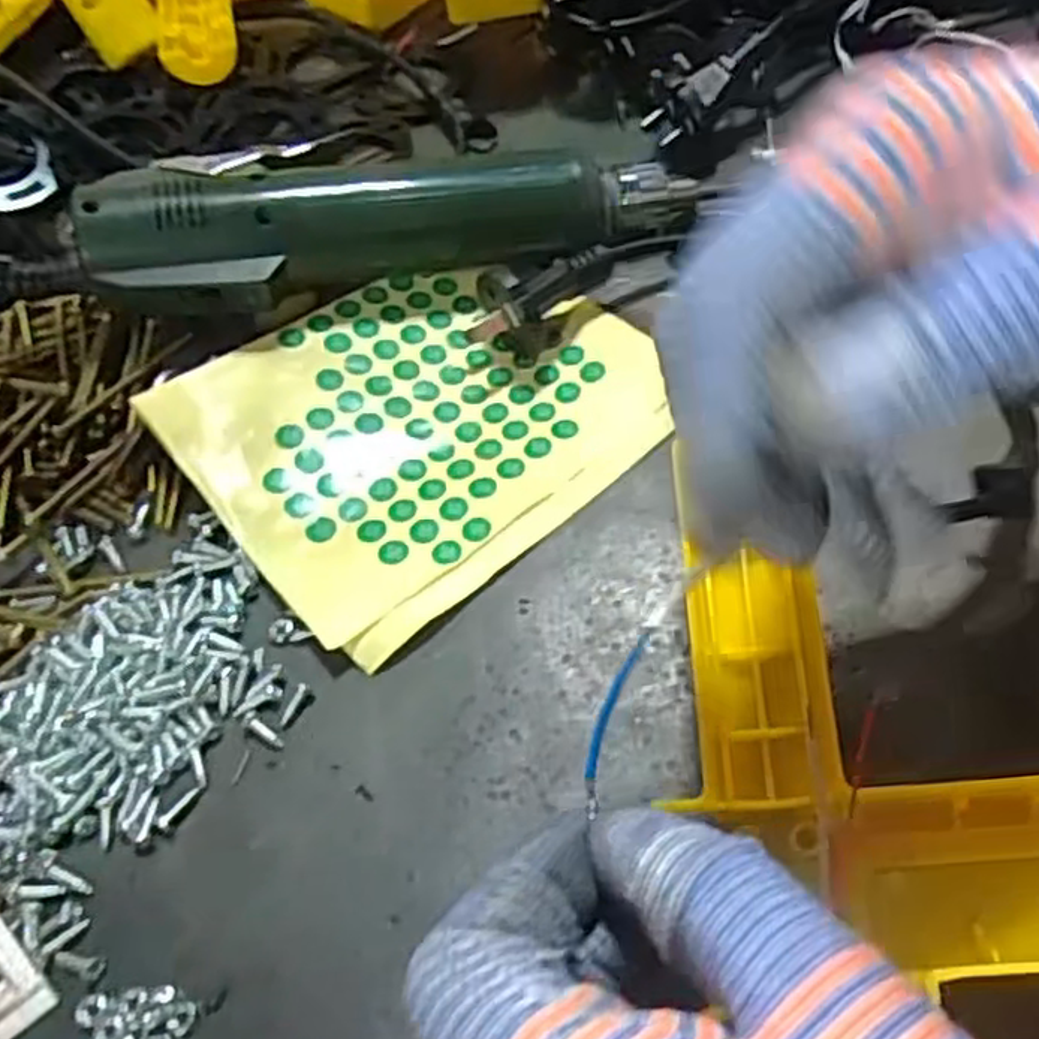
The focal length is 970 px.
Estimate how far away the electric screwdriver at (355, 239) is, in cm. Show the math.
Edges: (69, 222), (718, 196)
Actual size parallel to the image plane ≈ 24.0 cm
Apparent size = √((718 − 69)² + (222 − 196)²) = 650 px
Distance = focal length × actual size ÷ apparent size = 970 × 24.0 ÷ 650 = 35.8 cm
